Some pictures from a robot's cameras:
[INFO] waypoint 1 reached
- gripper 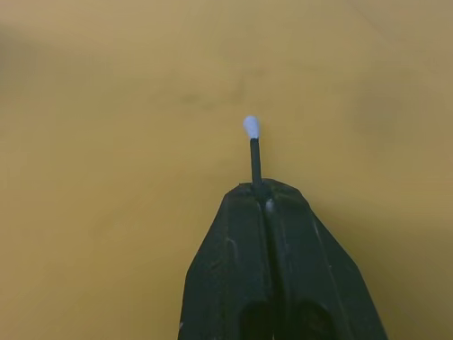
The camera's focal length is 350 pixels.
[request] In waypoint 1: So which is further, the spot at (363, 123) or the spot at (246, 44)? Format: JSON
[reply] {"result": "spot at (246, 44)"}
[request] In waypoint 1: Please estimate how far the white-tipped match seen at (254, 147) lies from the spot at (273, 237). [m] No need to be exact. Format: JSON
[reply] {"result_m": 0.05}
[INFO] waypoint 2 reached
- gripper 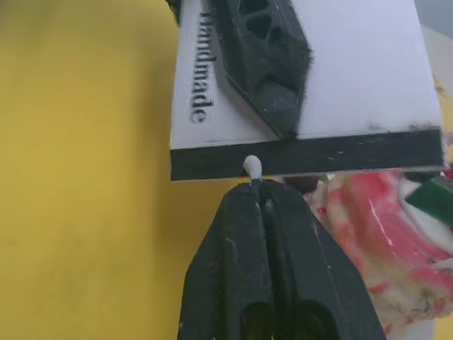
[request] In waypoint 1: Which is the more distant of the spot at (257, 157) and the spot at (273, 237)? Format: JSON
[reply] {"result": "spot at (257, 157)"}
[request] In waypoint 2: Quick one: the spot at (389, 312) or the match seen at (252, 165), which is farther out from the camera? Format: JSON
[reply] {"result": "spot at (389, 312)"}
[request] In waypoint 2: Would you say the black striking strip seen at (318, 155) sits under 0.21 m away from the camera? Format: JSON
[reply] {"result": true}
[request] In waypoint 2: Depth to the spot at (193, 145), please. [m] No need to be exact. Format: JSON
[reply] {"result_m": 0.11}
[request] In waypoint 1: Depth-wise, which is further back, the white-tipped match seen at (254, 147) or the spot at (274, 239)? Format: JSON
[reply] {"result": "white-tipped match seen at (254, 147)"}
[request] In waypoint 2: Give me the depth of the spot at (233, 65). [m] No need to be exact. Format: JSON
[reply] {"result_m": 0.11}
